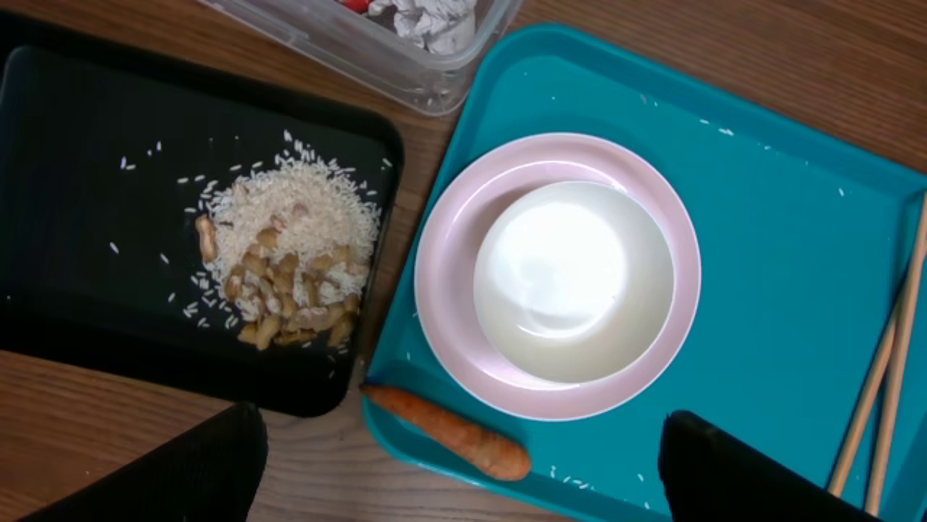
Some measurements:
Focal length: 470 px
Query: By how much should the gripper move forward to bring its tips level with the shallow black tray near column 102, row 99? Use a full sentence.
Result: In the pointing direction, the distance still to close between the jaws and the shallow black tray near column 102, row 99 is 0.239 metres.
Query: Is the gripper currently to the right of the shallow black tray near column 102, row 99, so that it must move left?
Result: Yes
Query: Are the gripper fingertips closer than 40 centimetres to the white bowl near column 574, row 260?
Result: Yes
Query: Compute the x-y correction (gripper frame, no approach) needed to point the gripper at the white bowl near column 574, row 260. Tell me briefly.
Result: Move the gripper 0.073 metres right and 0.065 metres down.
